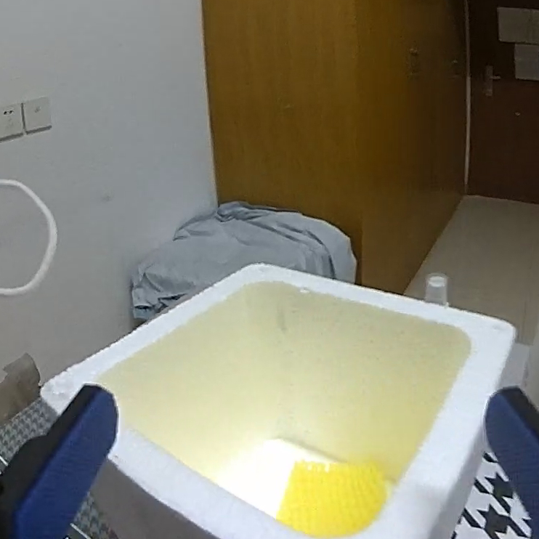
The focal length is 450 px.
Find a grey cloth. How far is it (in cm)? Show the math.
Location: (232, 237)
Endpoints: (135, 270), (342, 233)
Span in pixels = √((342 - 135)² + (270 - 233)²) = 210 px
Real span ≈ 66.7 cm
Distance = focal length × real span / span in pixels = 450 × 66.7 / 210 = 142.9 cm
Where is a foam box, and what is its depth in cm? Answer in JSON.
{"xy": [277, 368], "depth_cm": 30.4}
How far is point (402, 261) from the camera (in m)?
2.052
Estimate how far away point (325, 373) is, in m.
0.285
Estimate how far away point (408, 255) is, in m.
2.126
